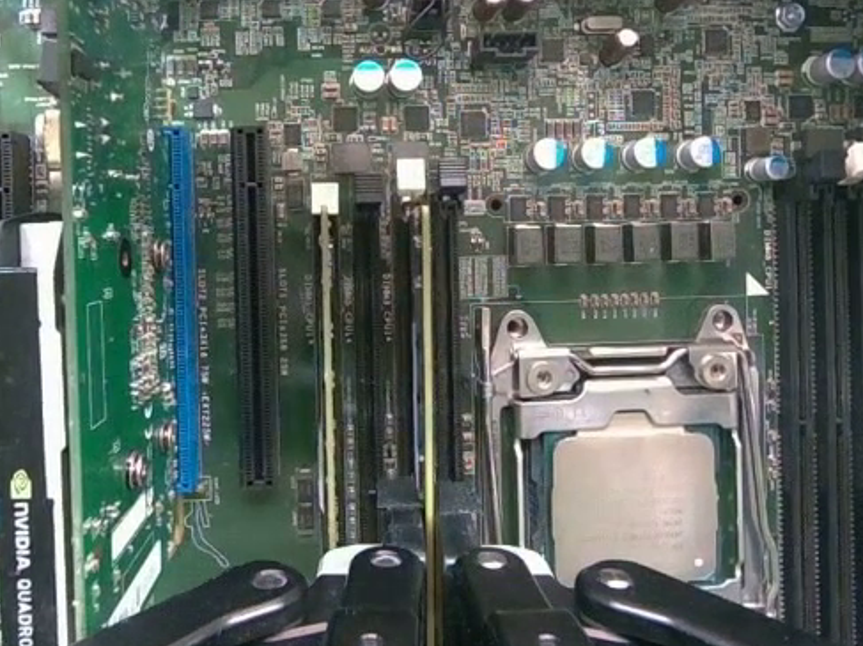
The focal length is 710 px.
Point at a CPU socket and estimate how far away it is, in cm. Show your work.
Position in the image: (640, 489)
Edge pixels: (483, 460), (763, 456)
Size in pixels = sqrt((763 - 483)^2 + (460 - 456)^2) = 280 px
True size ≈ 7.6 cm
Distance = focal length * true size / size in pixels = 710 * 7.6 / 280 = 19.3 cm
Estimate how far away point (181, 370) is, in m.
0.172
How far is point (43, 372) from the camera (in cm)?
11.1
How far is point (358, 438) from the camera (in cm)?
18.1
